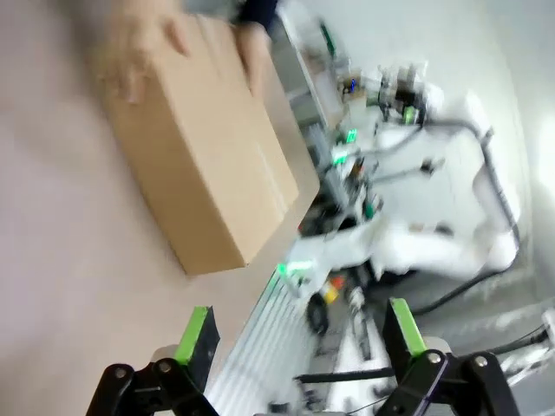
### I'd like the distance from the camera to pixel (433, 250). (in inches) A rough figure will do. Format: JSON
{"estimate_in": 31}

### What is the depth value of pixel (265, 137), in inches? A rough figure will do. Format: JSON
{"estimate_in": 20}

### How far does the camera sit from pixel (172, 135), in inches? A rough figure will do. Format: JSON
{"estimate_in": 13}

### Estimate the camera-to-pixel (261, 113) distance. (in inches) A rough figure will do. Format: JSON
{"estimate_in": 20}

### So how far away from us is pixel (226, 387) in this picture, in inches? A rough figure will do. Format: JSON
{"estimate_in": 24}

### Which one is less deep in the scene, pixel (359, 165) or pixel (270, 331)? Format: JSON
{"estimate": "pixel (270, 331)"}

